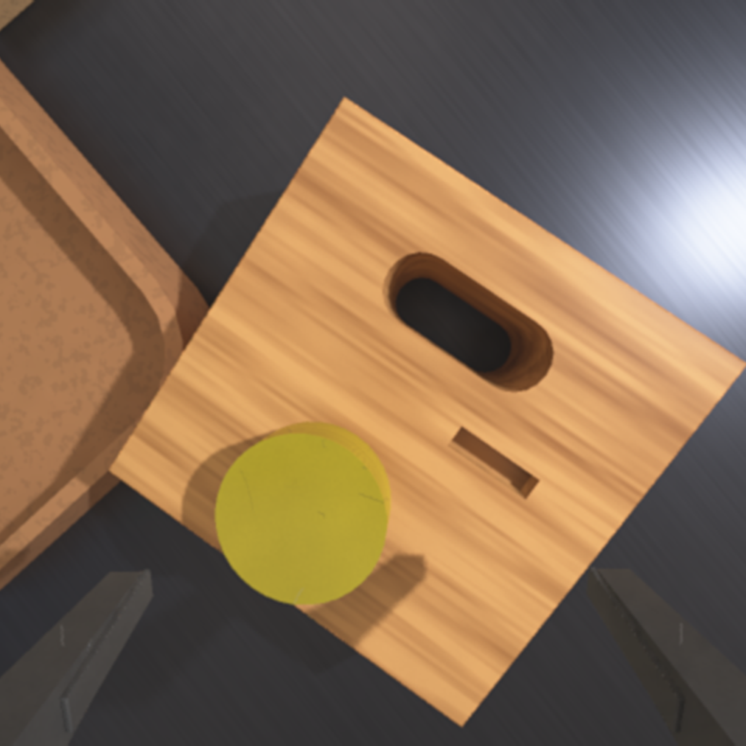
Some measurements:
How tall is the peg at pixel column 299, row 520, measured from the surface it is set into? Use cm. 1.8 centimeters
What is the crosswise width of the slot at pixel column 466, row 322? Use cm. 2.0 centimeters
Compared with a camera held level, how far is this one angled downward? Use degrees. 83 degrees
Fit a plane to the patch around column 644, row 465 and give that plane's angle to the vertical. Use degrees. 90 degrees
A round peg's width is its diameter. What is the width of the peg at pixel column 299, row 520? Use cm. 4.2 centimeters
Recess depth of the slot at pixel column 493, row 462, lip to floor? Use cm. 0.8 centimeters
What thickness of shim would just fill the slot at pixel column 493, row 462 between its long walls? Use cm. 0.6 centimeters
